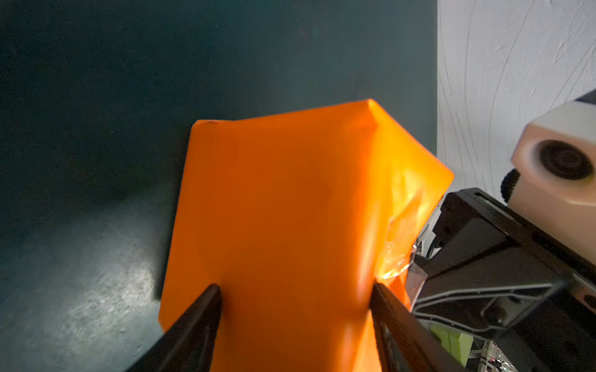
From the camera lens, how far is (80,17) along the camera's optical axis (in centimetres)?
11.1

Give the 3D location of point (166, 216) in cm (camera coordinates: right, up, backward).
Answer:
(-9.1, -2.3, -14.8)

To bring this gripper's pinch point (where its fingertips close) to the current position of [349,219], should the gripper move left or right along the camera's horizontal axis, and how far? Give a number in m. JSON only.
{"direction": "right", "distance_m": 0.019}

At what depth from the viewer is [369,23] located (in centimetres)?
27.7

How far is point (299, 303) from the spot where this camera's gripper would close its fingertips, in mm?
18

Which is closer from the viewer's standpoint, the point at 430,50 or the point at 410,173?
the point at 410,173

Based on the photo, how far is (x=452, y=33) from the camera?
45.5cm

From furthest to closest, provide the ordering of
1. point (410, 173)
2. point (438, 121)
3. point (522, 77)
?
1. point (438, 121)
2. point (522, 77)
3. point (410, 173)

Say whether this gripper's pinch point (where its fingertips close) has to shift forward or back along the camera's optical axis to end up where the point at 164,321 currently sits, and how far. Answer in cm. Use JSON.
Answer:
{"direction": "forward", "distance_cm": 3.8}

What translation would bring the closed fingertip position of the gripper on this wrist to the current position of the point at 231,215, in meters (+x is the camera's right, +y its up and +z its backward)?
(-0.033, 0.034, -0.010)

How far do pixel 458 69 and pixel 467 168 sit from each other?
0.728 feet

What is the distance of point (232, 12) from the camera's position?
16.1cm

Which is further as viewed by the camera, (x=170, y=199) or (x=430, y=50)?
(x=430, y=50)

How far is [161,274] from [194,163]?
3.16 inches

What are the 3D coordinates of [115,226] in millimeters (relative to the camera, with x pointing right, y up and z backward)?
(-113, -26, -130)

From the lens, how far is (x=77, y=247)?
0.394 ft

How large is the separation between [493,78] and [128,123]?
0.629 metres

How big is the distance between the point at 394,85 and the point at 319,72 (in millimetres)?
177

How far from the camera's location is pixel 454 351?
21.77 inches

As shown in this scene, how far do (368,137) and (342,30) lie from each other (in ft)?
0.744

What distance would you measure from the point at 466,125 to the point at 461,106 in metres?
0.044

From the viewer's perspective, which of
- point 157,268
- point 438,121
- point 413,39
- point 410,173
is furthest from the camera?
point 438,121

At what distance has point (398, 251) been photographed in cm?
9.1

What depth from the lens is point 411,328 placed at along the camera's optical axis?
6.8 cm

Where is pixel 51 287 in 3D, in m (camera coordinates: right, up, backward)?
(-0.135, -0.055, -0.115)

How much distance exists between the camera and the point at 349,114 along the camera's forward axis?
81mm
